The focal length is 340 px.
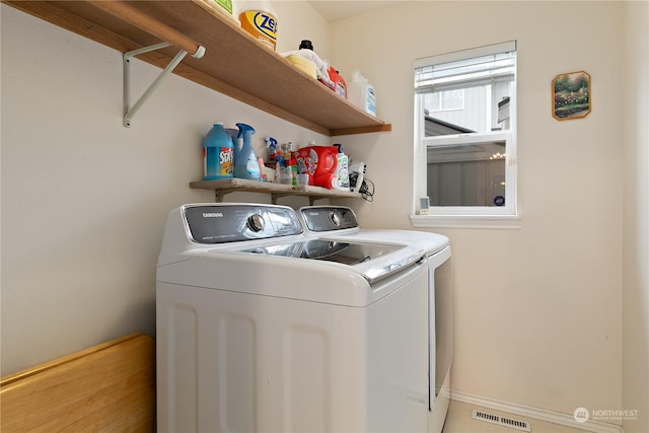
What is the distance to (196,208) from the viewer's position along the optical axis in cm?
115

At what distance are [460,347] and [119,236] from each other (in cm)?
199

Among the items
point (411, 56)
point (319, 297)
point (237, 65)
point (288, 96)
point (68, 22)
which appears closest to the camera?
point (319, 297)

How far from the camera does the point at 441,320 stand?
1.65 metres

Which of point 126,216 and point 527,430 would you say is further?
point 527,430

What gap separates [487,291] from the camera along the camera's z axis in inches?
82.5

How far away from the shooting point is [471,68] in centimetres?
222

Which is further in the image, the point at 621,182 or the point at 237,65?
the point at 621,182

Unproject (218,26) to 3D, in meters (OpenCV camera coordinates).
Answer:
(-0.33, -0.58, 1.06)

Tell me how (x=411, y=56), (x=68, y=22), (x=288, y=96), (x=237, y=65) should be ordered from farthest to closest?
(x=411, y=56) > (x=288, y=96) > (x=237, y=65) > (x=68, y=22)

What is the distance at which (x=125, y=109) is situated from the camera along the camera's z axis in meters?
1.16

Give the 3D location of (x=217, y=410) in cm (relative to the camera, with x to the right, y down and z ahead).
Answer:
(-31, 55, 98)

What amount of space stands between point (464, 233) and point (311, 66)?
4.42ft

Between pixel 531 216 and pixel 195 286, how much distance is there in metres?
1.86

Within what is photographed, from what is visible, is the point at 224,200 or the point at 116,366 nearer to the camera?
the point at 116,366

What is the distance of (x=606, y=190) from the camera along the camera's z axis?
1812 millimetres

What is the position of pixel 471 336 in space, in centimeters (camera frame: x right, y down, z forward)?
(91, 74, 213)

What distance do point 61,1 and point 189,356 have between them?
1.05 metres

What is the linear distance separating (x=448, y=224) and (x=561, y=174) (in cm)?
65

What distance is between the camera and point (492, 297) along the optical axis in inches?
82.0

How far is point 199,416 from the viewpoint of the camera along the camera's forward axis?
1.02 meters

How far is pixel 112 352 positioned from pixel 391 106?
2079 millimetres

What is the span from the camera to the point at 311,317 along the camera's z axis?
821 millimetres
